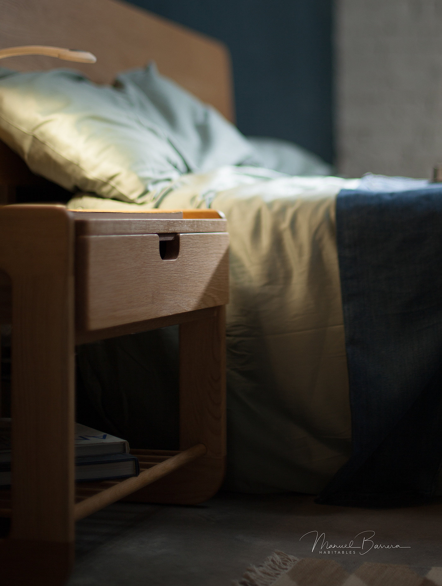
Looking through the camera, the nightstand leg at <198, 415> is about 2.3 m away.
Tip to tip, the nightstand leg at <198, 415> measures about 0.5 m.
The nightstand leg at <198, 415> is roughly 0.1 m across.
